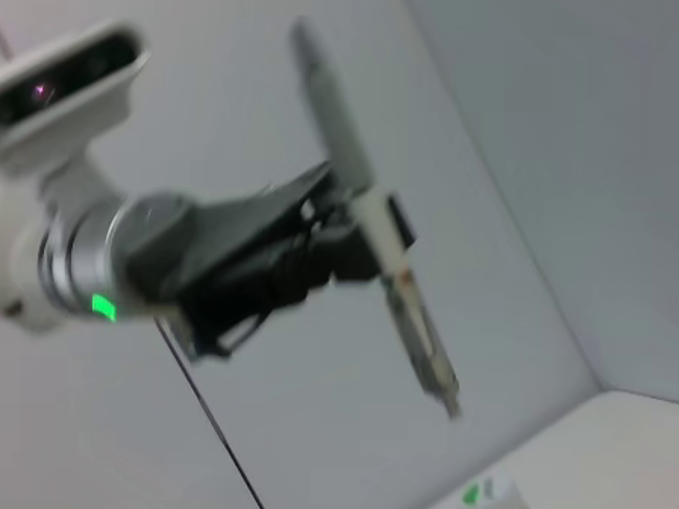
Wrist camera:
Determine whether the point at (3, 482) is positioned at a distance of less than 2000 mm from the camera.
yes
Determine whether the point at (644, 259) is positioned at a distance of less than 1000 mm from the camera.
yes
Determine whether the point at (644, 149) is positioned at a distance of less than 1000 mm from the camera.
yes
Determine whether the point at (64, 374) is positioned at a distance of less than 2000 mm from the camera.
yes
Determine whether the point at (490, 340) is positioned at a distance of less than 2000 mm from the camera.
yes
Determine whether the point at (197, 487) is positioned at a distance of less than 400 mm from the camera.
no
